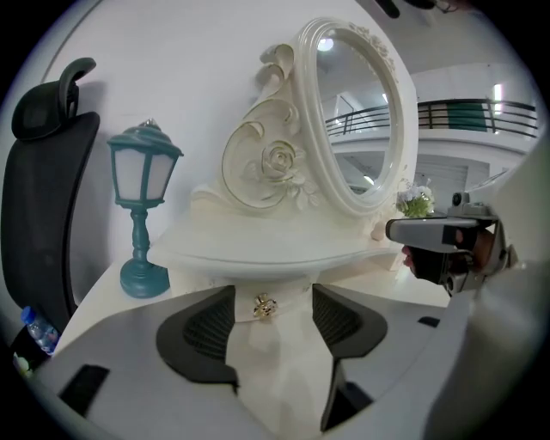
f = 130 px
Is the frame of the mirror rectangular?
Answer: No, the mirror's frame is oval.
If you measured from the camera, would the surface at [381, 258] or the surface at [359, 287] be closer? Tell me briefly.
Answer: The closer one is the surface at [359, 287].
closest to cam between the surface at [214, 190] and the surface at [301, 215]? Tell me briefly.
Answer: The surface at [214, 190] sits closer.
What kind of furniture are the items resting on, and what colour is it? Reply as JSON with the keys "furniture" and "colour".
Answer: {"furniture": "dressing table", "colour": "cream"}
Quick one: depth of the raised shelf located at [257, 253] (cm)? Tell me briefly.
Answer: The depth is 10.2 cm.
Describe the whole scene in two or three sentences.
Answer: A gripper with black ribbed fingers reaches towards a cream dressing table with an ornate oval mirror and a carved rose. A teal lantern-style lamp stands on the left beside a black chair with a headrest, and another gripper-like device is visible on the right. The mirror reflects a bright interior with a railing.
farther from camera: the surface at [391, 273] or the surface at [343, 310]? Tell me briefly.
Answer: The surface at [391, 273], it's more distant.
